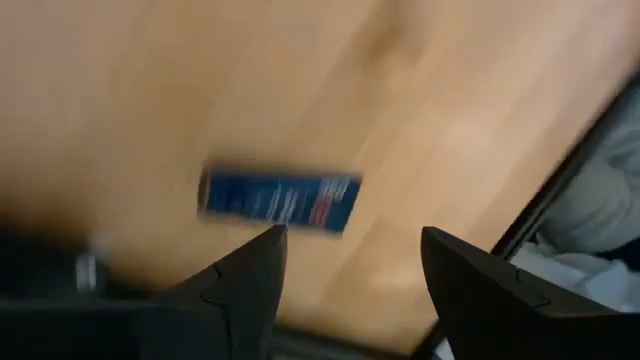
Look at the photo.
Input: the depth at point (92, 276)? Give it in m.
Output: 0.176
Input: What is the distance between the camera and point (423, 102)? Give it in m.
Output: 0.218
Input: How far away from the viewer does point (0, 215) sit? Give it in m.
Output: 0.157
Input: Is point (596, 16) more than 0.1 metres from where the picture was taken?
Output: Yes
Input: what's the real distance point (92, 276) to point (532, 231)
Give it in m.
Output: 0.355
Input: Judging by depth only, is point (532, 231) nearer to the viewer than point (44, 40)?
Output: No
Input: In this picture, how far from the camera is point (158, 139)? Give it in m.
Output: 0.169
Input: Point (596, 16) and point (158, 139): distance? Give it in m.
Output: 0.321
